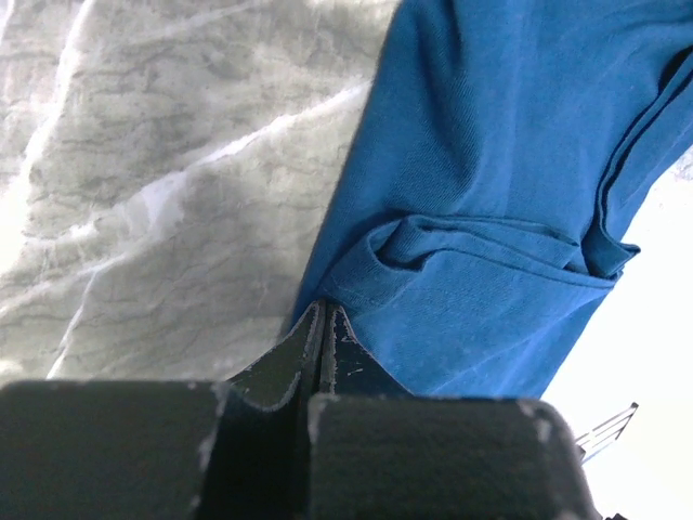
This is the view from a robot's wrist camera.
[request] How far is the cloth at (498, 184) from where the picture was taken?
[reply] 0.158m
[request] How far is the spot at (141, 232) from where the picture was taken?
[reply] 0.107m
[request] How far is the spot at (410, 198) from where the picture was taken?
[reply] 0.144m
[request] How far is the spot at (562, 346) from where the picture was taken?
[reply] 0.271m
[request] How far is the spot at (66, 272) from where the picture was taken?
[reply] 0.101m
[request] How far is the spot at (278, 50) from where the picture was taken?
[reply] 0.105m
